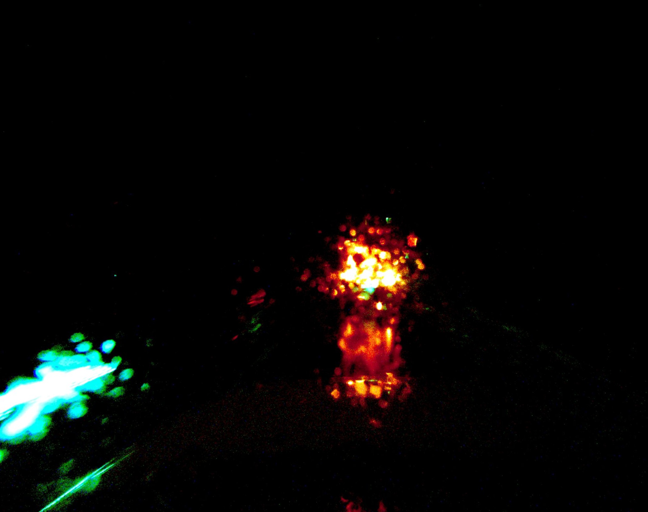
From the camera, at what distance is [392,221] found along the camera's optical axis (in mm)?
59772

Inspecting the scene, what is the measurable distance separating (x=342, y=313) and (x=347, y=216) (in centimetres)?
5444

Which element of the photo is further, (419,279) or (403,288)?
(419,279)

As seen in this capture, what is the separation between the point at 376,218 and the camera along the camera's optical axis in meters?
60.7

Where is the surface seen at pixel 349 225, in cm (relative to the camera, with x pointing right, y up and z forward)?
(504, 600, 6244)

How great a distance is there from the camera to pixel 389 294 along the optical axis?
10.5 m

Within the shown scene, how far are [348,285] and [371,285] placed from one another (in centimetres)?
82

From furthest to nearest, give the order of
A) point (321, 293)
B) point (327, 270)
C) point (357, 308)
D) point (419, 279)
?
point (327, 270) > point (419, 279) > point (321, 293) > point (357, 308)

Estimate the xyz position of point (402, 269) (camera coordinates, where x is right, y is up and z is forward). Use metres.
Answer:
(9.58, -1.60, 37.43)

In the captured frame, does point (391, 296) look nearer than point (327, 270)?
Yes

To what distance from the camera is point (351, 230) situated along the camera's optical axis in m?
62.3

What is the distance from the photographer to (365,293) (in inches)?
414

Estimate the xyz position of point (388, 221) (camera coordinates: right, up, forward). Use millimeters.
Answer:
(12516, 6636, 60045)

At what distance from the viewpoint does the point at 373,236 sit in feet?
200

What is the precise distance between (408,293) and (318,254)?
50273 millimetres

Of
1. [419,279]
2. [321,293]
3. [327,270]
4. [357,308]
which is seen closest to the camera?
[357,308]

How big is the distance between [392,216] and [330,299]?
165 ft

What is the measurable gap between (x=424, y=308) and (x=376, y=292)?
6.68ft

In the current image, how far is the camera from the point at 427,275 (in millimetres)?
17007

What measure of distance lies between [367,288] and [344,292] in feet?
2.69

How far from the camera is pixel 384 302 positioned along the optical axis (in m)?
10.6

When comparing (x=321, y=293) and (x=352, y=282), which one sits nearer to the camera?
(x=352, y=282)

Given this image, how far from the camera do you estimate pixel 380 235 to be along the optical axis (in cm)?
6036
